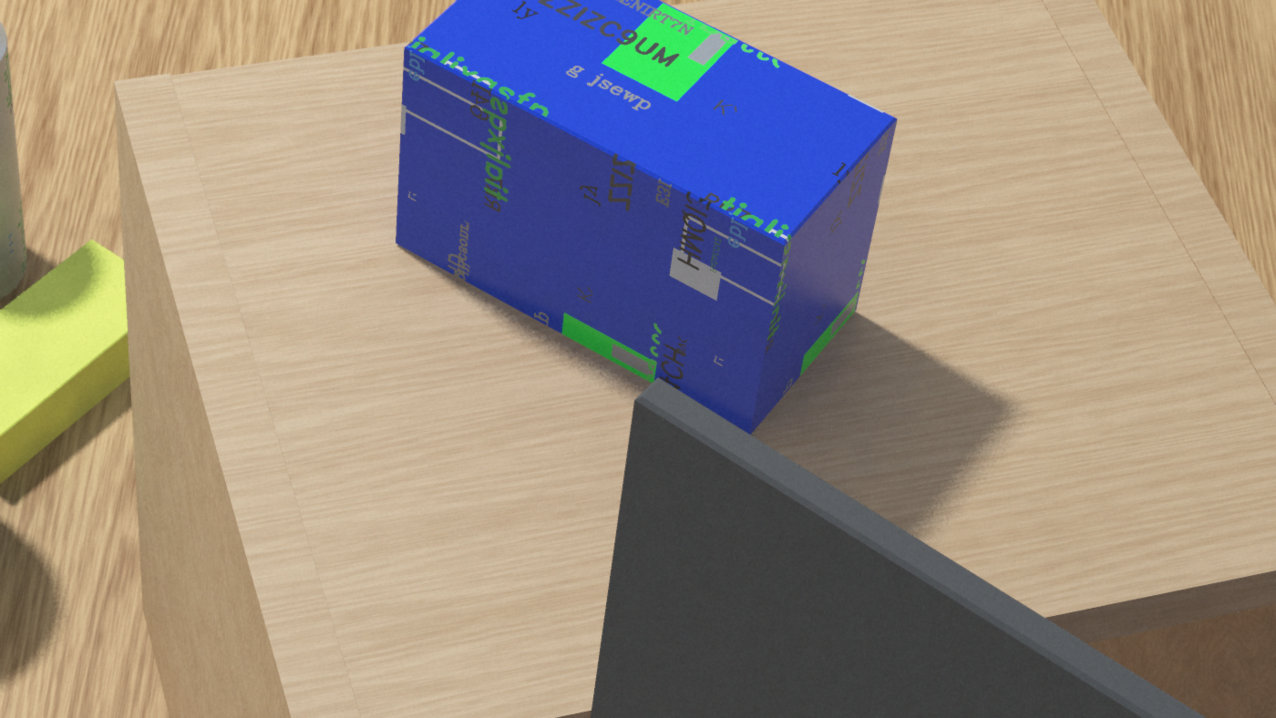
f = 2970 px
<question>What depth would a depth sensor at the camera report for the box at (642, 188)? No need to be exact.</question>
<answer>about 82 centimetres</answer>
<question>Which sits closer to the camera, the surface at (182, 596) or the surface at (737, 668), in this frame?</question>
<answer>the surface at (737, 668)</answer>
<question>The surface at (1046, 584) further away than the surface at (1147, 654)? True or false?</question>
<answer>false</answer>
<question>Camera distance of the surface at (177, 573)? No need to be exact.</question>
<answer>about 100 centimetres</answer>
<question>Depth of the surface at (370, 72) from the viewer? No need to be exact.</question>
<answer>about 95 centimetres</answer>
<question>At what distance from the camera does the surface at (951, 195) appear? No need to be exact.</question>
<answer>about 94 centimetres</answer>
